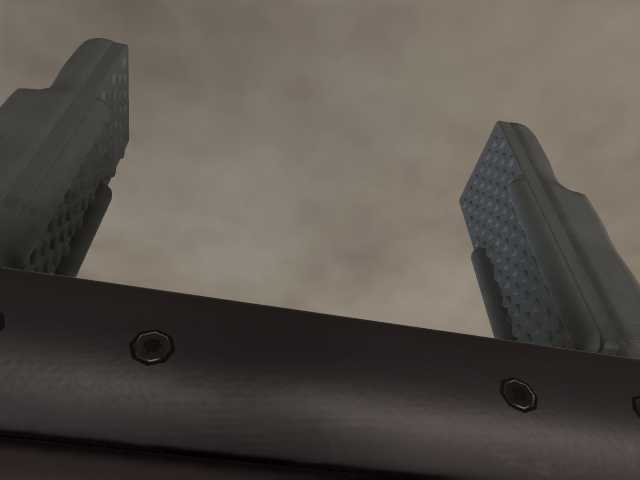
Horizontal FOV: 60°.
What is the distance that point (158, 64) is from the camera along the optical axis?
38.8cm

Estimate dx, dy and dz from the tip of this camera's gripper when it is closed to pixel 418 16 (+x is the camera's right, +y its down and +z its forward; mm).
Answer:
(67, -116, 214)

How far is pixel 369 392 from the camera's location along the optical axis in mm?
63

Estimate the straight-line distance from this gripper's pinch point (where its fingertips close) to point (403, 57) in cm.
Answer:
25.9

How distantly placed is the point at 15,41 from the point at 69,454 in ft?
1.329

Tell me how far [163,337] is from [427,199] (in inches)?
16.51

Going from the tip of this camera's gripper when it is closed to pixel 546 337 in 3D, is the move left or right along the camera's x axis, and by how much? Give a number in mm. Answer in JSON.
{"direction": "right", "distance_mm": 46}

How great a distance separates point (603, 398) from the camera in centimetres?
7.0

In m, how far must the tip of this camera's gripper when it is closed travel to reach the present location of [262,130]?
0.280

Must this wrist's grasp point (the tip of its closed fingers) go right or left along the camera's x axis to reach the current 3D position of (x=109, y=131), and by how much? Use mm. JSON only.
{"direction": "left", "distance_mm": 46}

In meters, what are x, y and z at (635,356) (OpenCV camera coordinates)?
(0.051, 0.019, 0.090)

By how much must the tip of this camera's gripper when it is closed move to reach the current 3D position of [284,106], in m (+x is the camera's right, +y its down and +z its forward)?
(-0.023, -0.068, 0.258)

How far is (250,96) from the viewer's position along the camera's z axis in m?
0.404

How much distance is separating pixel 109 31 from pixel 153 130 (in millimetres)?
77

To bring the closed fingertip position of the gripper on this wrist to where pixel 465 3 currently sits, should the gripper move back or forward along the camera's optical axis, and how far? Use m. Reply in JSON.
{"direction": "forward", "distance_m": 0.208}

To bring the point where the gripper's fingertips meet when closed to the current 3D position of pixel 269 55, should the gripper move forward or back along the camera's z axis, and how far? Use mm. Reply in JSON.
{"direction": "forward", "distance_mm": 232}

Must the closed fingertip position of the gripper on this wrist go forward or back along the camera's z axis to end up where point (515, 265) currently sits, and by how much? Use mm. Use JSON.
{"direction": "back", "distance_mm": 26}

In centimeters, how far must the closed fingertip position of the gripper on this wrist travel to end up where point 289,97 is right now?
26.5

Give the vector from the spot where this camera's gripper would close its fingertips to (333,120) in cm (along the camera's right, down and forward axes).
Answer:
(1.3, -5.9, 26.6)

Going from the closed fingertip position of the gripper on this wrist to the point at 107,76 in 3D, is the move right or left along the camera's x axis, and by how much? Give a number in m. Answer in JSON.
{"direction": "left", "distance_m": 0.044}
